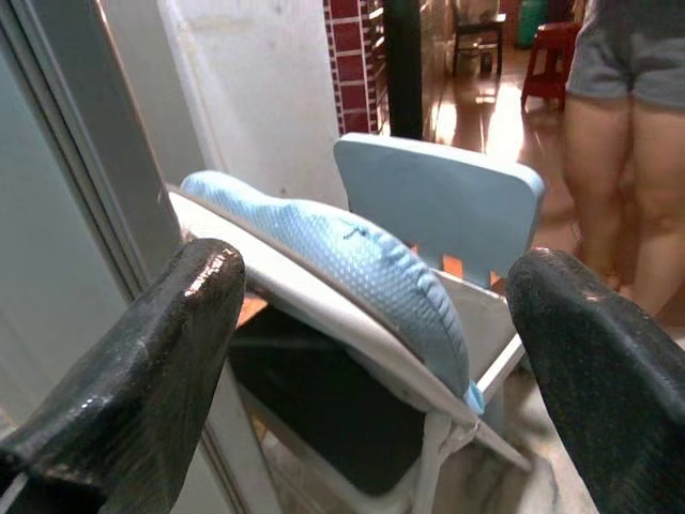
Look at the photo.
* **point (634, 353) z distance from camera:** 6.2 cm
* **point (639, 339) depth from viewpoint:** 6.3 cm
* **front-most of the blue cushion near (352, 263), point (647, 341):** Point (647, 341)
